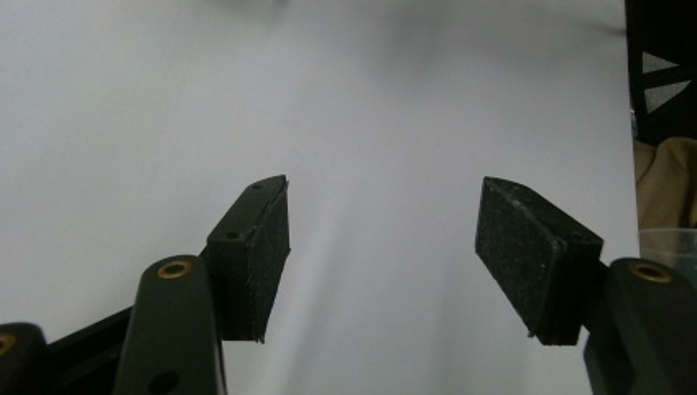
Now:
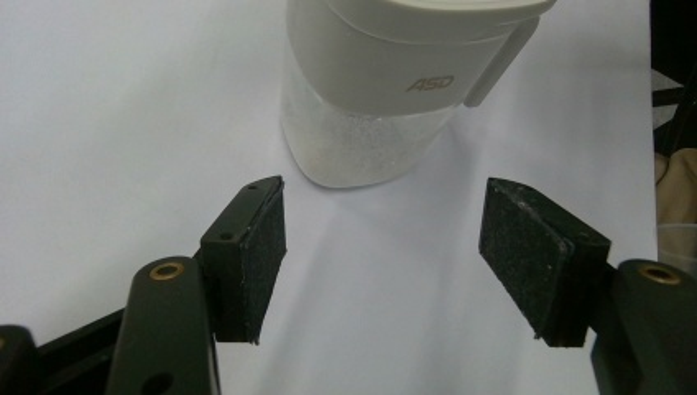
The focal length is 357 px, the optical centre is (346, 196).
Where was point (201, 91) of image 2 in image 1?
[165, 130]
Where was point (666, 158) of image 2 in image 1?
[653, 149]
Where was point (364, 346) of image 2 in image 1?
[334, 379]
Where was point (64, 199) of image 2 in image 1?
[32, 254]
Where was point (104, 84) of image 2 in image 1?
[68, 133]
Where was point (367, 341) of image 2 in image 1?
[337, 374]
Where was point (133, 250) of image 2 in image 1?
[102, 300]
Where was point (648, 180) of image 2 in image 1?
[626, 180]
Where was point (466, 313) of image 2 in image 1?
[438, 337]
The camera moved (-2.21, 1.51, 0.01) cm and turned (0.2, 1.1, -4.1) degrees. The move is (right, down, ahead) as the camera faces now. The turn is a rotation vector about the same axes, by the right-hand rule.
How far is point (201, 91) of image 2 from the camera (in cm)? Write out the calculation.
Same point in image 1: (165, 130)
Lens distortion: small
Corrected for the turn = (165, 130) rotated by (-0.2, -1.1, 4.1) degrees = (162, 118)
Shift in x = 162 − 201 = -39 px
Pixels from centre = 162 − 346 = -184 px
Depth = (focal length × move right − pixels from centre × move ahead) / shift = (357 × (-2.21) − (-184) × 0.01) / (-39) = (-788.97 − (-1.84)) / (-39) = -787.13 / (-39) = 20.2 cm
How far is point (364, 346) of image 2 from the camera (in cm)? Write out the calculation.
Same point in image 1: (334, 379)
Lens distortion: small
Corrected for the turn = (334, 379) rotated by (-0.2, -1.1, 4.1) degrees = (314, 379)
Shift in x = 314 − 364 = -50 px
Pixels from centre = 314 − 346 = -32 px
Depth = (focal length × move right − pixels from centre × move ahead) / shift = (357 × (-2.21) − (-32) × 0.01) / (-50) = (-788.97 − (-0.32)) / (-50) = -788.65 / (-50) = 15.8 cm
